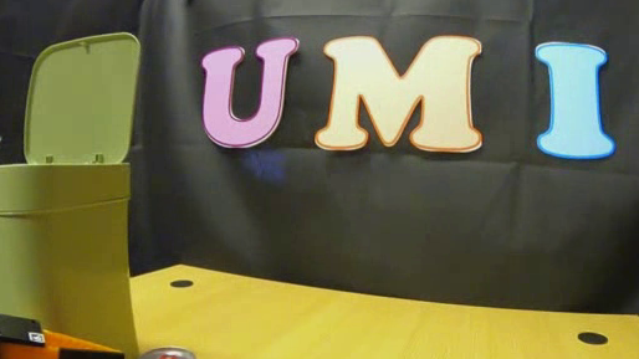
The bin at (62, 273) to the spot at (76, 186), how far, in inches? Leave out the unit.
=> 3.5
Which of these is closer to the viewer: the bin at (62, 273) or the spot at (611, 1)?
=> bin at (62, 273)
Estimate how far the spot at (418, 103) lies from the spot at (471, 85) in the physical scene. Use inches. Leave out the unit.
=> 4.7
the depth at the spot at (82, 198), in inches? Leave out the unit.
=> 13.5
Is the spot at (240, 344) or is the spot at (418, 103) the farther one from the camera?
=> spot at (418, 103)
